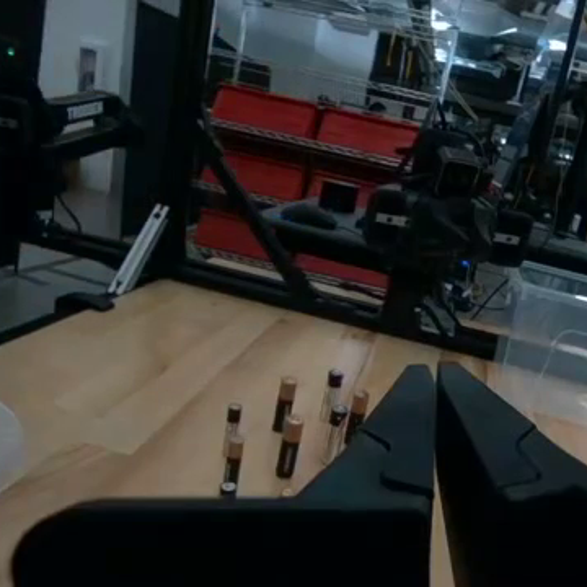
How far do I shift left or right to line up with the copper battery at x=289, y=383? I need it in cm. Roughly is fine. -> About 8 centimetres to the left, I think.
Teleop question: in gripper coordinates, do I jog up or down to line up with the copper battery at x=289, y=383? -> Go down.
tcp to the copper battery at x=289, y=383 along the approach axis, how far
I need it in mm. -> Roughly 306 millimetres ahead of the tips.
